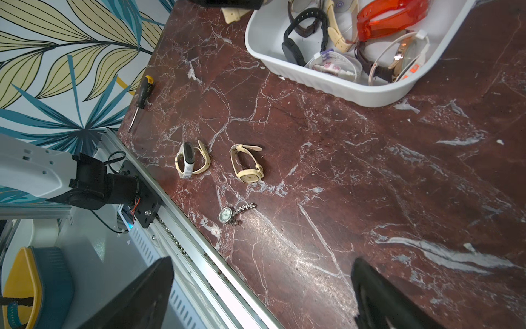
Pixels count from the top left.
If you rotated the image a half turn, which side of the cream rubbery watch at (342, 44) would the beige-strapped watch at (249, 176) be on, right or left? right
Calling sorted(objects, key=lambda o: o.y) on pixel coordinates with y pointing down, which is first, the beige-strapped watch at (249, 176) or the cream rubbery watch at (342, 44)? the cream rubbery watch
If you sort the beige-strapped watch at (249, 176) and the cream rubbery watch at (342, 44) by x ascending, which is at index 0, the cream rubbery watch at (342, 44) or the beige-strapped watch at (249, 176)? the beige-strapped watch
